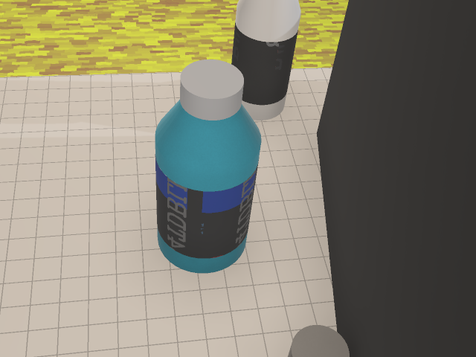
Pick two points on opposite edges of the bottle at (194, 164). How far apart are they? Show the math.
Real size: about 5.2 cm
Opposite edges: (155, 159), (256, 173)
Size in the image = sqrt((256 - 155)^2 + (173 - 159)^2) = 102 px
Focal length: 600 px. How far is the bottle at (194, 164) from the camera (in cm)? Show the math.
Distance from the camera = focal length * real size / size in the image = 600 * 5.2 / 102 = 30.6 cm
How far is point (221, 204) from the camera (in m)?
0.310
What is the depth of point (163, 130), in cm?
30.1
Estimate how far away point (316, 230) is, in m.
0.383
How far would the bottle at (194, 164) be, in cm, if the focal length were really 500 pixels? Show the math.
Distance from the camera = focal length * real size / size in the image = 500 * 5.2 / 102 = 25.5 cm
